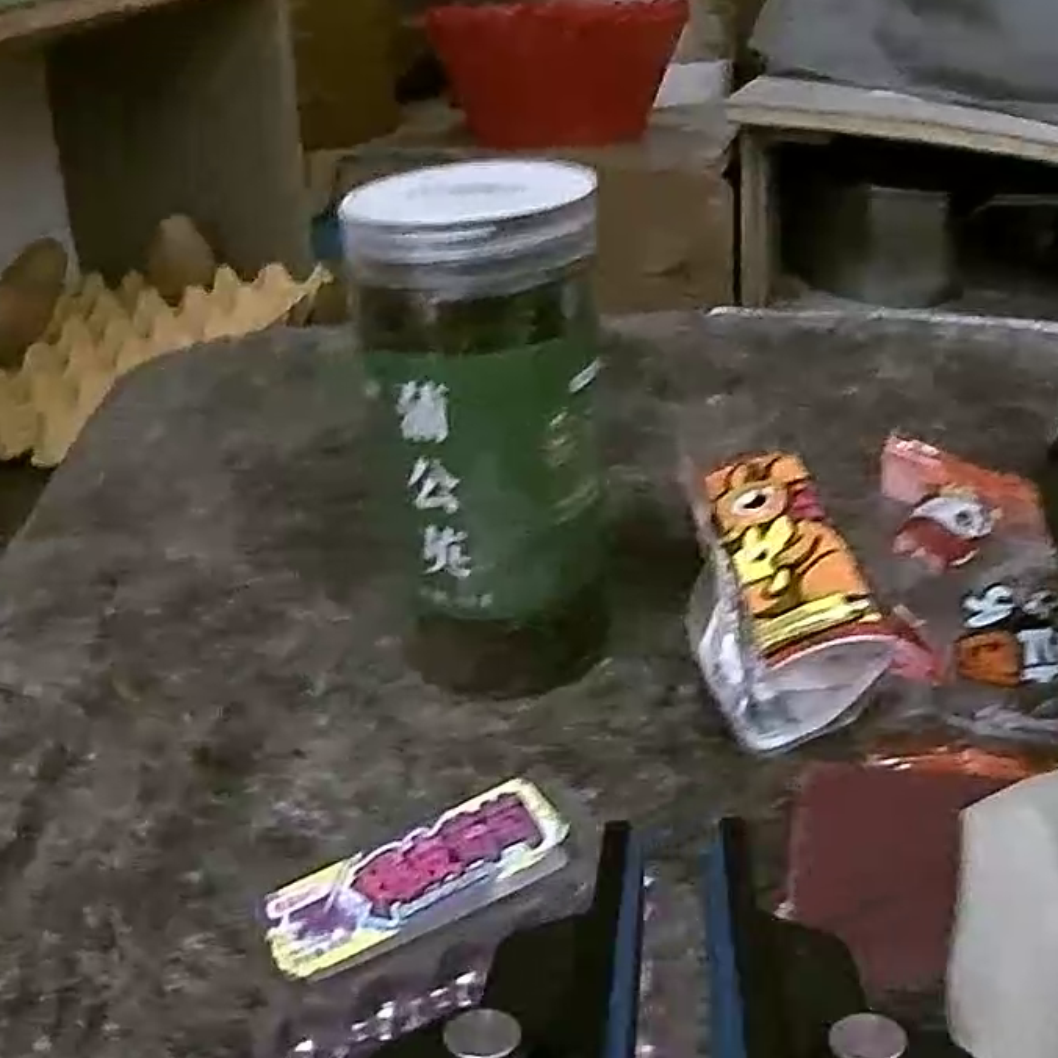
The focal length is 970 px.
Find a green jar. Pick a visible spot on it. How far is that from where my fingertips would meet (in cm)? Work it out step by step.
Where the fingertips would meet: at (670, 867), depth ~ 13.1 cm
Green jar: at (467, 265), depth ~ 18.7 cm
Ahead = object depth - fingertip depth = 18.7 - 13.1 = 5.6 cm
Right of the fingertips ~ -4.2 cm
Down from the fingertips ~ -10.6 cm
Straight-line distance = sqrt(ahead**2 + right**2 + down**2) = sqrt(5.6**2 + (-4.2)**2 + (-10.6)**2) = 12.7 cm
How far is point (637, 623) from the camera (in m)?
0.275
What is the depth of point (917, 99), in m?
0.789
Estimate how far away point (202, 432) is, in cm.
36.1
